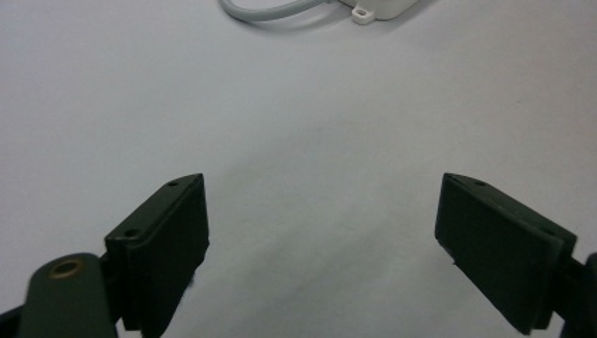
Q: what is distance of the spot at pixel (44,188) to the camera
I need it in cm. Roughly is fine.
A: approx. 16 cm
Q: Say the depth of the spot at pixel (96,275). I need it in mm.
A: approx. 58 mm
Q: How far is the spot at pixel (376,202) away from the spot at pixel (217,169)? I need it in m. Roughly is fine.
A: approx. 0.08 m
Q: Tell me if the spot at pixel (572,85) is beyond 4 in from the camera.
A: yep
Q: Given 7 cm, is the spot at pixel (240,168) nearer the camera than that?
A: nope
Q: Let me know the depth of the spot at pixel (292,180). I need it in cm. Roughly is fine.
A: approx. 15 cm
